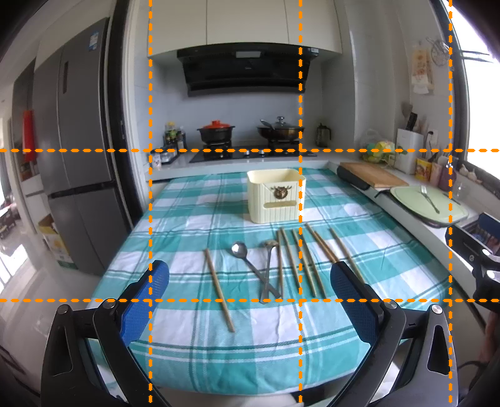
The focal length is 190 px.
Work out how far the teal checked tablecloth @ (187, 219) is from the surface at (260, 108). 45.6 inches
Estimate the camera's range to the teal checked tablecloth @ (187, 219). 23.5 inches
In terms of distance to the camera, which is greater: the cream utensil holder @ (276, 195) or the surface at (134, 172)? the surface at (134, 172)
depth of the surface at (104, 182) 34.8 inches
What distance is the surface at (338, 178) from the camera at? 35.6 inches
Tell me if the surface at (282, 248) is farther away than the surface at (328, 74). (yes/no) no
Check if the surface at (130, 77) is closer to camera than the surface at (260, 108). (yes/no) yes
